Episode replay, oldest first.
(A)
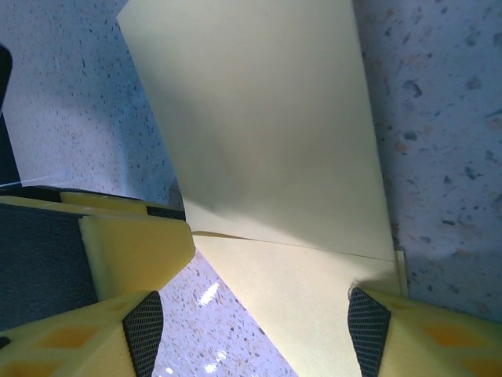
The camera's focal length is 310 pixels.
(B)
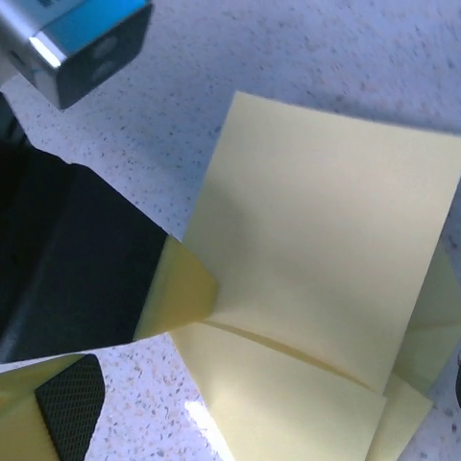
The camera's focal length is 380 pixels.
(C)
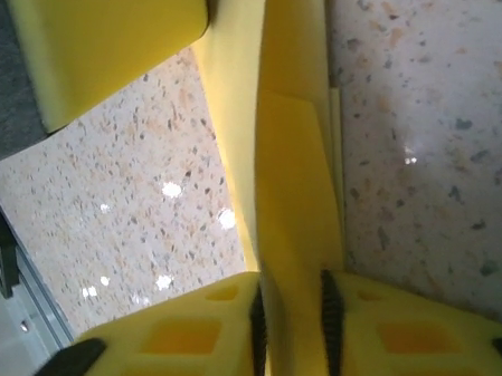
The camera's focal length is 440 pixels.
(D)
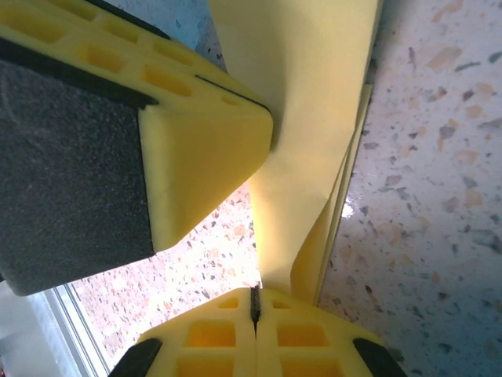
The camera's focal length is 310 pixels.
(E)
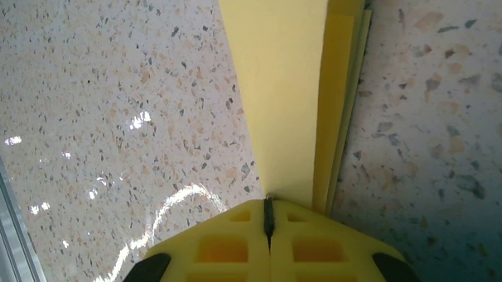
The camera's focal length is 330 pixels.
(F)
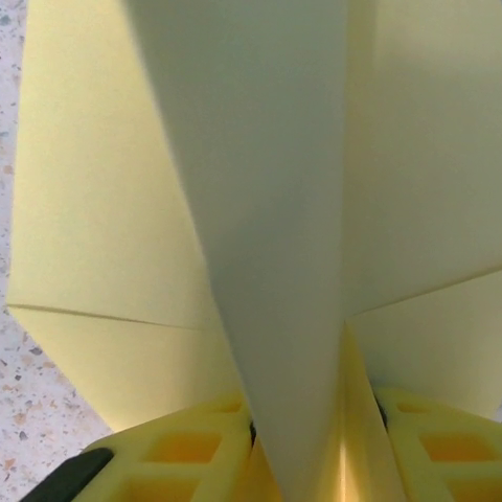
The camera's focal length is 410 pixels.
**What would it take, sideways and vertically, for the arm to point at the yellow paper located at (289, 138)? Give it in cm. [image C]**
The offset is 0.2 centimetres to the left and 3.3 centimetres up.

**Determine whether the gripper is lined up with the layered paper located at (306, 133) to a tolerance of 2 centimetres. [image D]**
no

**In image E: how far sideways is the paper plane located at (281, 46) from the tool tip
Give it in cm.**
It comes to 0.3 centimetres to the right.

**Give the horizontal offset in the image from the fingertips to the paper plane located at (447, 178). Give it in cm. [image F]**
Around 2.6 centimetres to the right.

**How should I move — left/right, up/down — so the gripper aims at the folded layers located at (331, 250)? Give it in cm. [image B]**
Adjust 2.0 centimetres to the right and 0.2 centimetres up.

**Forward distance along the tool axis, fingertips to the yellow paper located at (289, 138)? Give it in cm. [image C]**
Looks like 0.9 centimetres.

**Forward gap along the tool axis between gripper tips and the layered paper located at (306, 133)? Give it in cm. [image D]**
0.7 centimetres from the fingertips.

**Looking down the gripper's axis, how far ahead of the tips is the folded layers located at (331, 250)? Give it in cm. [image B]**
6.0 centimetres forward.

